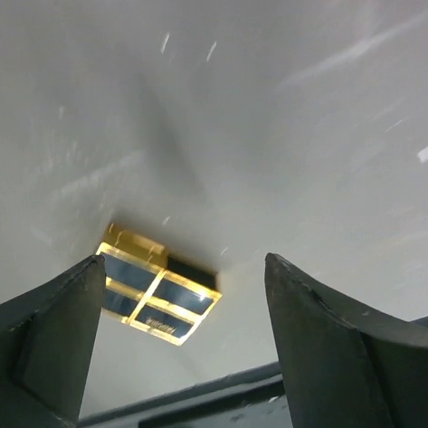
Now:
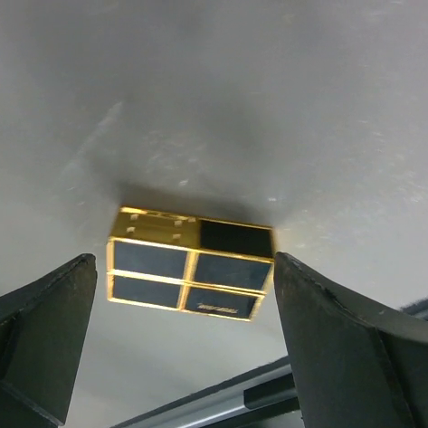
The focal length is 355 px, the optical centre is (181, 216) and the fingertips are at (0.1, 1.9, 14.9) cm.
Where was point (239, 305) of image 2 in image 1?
[178, 326]
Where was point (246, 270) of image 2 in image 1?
[194, 298]
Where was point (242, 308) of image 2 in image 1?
[180, 329]
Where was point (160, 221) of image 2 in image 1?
[140, 241]
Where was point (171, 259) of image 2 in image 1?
[142, 274]
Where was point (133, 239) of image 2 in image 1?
[120, 250]
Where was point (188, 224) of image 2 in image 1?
[159, 252]
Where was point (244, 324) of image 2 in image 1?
[166, 350]
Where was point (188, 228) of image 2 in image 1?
[159, 254]
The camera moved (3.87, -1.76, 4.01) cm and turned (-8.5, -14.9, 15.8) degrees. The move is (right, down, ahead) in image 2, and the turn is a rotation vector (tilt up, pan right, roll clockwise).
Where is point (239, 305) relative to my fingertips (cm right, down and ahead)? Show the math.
Match in image 1: (178, 326)
Lens distortion: small
Corrected for the turn = (178, 326) rotated by (8.5, 14.9, -15.8) degrees = (293, 258)
Shift in x = 293 − 239 = 54 px
Pixels from centre = 293 − 181 = 112 px
Depth = (focal length × move right − pixels from centre × move ahead) ÷ shift = (355 × 3.87 − 112 × 4.01) ÷ 54 = (1373.85 − 449.12) ÷ 54 = 924.73 ÷ 54 = 17.1 cm
Right of the camera = (x − centre x) × depth ÷ focal length = (239 − 181) × 17.1 ÷ 355 = 2.8 cm
Down from the camera = (y − centre y) × depth ÷ focal length = (305 − 216) × 17.1 ÷ 355 = 4.3 cm
From the fingertips = (right, down, depth) − fingertips = (2.8, 4.3, 17.1) − (0.1, 1.9, 14.9) = (2.7, 2.4, 2.2) cm
Between the fingers? no
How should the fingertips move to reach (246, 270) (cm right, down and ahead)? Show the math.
Match in image 1: (194, 298)
Lens distortion: small
Corrected for the turn = (194, 298) rotated by (8.5, 14.9, -15.8) degrees = (303, 227)
Shift in x = 303 − 246 = 57 px
Pixels from centre = 303 − 181 = 122 px
Depth = (focal length × move right − pixels from centre × move ahead) ÷ shift = (355 × 3.87 − 122 × 4.01) ÷ 57 = (1373.85 − 489.22) ÷ 57 = 884.63 ÷ 57 = 15.5 cm
Right of the camera = (x − centre x) × depth ÷ focal length = (246 − 181) × 15.5 ÷ 355 = 2.8 cm
Down from the camera = (y − centre y) × depth ÷ focal length = (270 − 216) × 15.5 ÷ 355 = 2.4 cm
From the fingertips = (right, down, depth) − fingertips = (2.8, 2.4, 15.5) − (0.1, 1.9, 14.9) = (2.7, 0.5, 0.6) cm
Between the fingers? maybe
